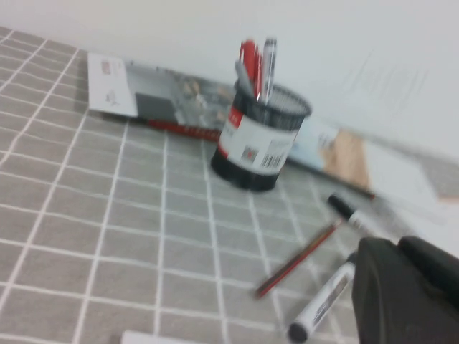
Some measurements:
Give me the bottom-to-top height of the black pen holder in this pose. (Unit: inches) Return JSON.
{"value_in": 3.9}
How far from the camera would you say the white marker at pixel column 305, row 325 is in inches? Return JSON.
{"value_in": 12.5}
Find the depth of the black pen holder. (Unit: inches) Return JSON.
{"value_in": 18.1}
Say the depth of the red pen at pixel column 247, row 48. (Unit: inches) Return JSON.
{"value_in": 18.9}
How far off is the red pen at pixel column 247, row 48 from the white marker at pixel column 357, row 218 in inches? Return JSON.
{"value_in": 9.0}
